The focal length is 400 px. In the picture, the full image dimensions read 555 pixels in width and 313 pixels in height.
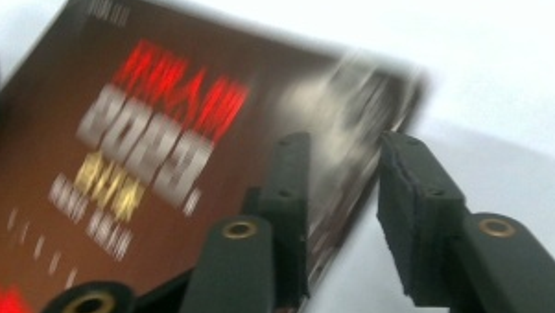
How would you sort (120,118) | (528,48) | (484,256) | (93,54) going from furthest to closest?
(93,54) > (120,118) > (528,48) > (484,256)

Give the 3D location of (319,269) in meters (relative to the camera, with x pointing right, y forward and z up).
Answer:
(0.014, 0.131, -0.037)

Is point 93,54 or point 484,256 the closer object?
point 484,256

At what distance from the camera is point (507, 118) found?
122 mm

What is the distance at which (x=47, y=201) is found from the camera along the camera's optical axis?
190 mm

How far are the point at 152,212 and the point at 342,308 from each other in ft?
0.27

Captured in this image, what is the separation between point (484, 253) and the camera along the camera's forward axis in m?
0.06

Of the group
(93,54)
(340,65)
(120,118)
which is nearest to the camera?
(340,65)

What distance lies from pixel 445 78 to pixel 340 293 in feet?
0.27

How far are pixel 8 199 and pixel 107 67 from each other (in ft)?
0.26

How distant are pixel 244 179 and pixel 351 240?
0.04m

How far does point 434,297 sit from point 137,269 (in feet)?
0.38

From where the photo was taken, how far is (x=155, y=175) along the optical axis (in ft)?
0.56

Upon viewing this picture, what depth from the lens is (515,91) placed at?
0.407 ft

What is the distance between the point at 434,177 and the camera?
0.245ft

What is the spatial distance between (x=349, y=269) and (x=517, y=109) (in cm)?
7.4

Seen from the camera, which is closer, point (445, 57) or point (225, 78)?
point (445, 57)

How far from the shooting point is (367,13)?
15.7 centimetres

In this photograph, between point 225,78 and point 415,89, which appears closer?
point 415,89

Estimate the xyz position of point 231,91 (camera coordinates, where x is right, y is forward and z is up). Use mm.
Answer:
(-19, 169, 27)

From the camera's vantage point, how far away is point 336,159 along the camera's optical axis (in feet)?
0.43

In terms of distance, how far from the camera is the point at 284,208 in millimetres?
72

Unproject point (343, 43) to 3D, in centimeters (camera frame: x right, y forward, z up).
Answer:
(2.7, 15.7, 4.5)
